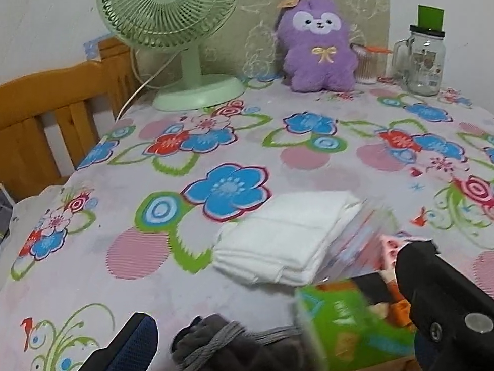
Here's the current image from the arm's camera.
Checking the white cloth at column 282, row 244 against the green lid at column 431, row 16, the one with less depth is the white cloth.
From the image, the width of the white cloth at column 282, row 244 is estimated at 7.6 centimetres.
